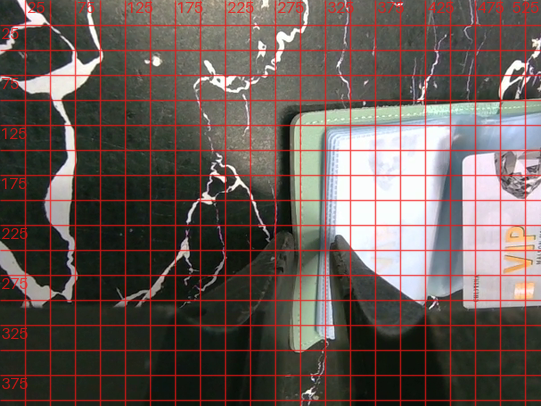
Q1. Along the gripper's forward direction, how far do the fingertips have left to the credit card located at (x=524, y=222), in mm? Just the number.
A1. 12

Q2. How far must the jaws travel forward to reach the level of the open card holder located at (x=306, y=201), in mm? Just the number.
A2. 7

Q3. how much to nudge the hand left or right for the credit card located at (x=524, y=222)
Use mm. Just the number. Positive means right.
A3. 90

